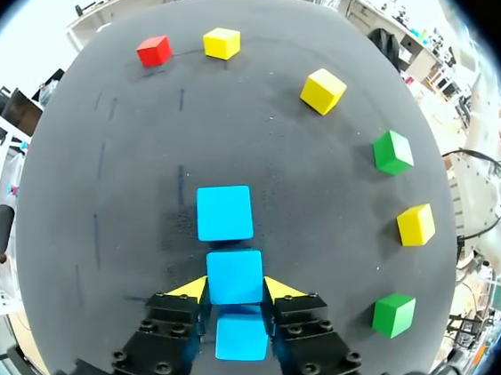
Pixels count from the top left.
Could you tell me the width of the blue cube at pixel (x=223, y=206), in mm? Something like 30 millimetres.
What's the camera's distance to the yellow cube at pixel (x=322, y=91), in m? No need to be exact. The camera is 0.13 metres from the yellow cube at pixel (x=322, y=91).
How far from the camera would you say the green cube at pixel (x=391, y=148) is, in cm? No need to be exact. That's 12 centimetres.
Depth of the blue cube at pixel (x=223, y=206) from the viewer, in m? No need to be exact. About 0.10 metres.
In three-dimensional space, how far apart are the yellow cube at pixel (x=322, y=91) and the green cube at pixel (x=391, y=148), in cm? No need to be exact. Roughly 8 centimetres in a straight line.
